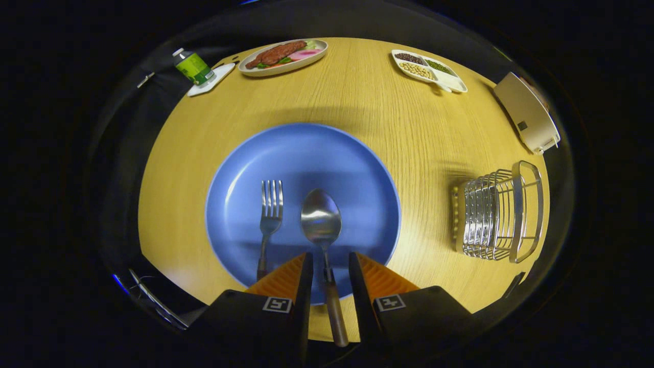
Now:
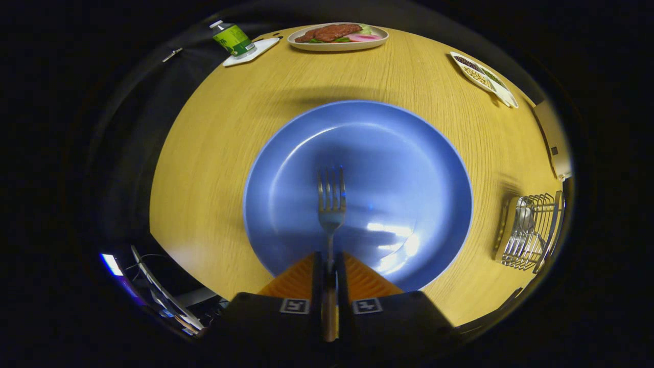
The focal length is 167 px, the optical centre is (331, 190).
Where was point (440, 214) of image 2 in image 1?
[375, 214]
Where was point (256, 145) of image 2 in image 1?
[214, 172]
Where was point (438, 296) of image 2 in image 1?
hidden
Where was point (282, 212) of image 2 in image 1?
[237, 226]
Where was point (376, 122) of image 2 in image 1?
[304, 139]
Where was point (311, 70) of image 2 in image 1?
[256, 97]
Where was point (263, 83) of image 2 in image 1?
[218, 113]
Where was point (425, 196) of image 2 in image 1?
[356, 199]
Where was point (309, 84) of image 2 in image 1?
[253, 111]
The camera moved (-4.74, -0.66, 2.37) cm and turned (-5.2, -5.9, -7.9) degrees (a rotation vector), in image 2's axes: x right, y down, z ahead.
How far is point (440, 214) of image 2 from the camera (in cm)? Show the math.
In image 1: (375, 214)
Lens distortion: too large to triangulate
Depth by eye ≈ 13.4 cm
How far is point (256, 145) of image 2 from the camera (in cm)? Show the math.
In image 1: (214, 172)
Lens distortion: too large to triangulate
Depth by eye ≈ 18.4 cm
